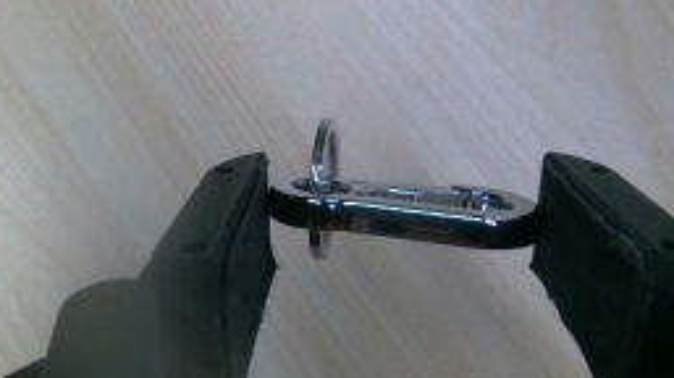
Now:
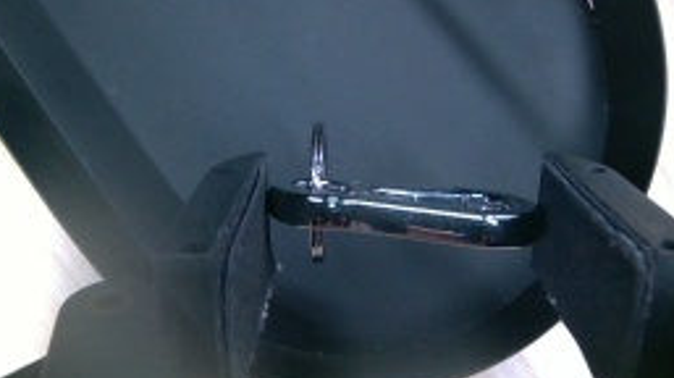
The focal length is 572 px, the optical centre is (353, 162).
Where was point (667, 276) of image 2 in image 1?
on the gripper
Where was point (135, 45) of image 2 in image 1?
out of view
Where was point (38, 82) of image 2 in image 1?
out of view
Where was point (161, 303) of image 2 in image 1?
on the gripper
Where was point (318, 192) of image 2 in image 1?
moved
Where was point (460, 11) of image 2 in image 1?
out of view
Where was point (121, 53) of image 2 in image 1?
out of view
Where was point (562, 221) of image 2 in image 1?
on the gripper
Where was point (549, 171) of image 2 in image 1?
on the gripper
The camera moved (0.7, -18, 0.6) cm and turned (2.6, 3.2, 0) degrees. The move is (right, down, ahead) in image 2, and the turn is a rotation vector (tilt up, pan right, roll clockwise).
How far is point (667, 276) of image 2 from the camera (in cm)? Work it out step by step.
Same point in image 1: it moves with the camera, so can't triangulate
Depth by eye ≈ 6.8 cm
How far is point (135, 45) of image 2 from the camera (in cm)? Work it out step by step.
Same point in image 1: out of view, so can't triangulate
Depth by eye ≈ 16.6 cm
